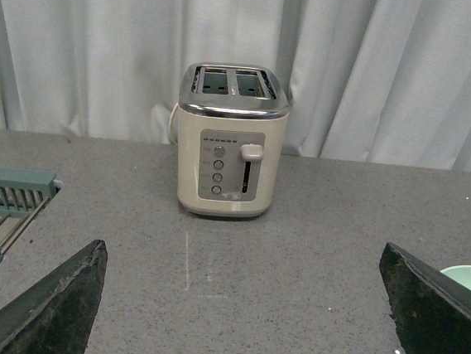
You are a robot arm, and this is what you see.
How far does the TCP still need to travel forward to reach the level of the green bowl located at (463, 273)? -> 8.6 inches.
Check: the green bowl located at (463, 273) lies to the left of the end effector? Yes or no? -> No.
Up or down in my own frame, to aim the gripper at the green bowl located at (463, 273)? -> Down.
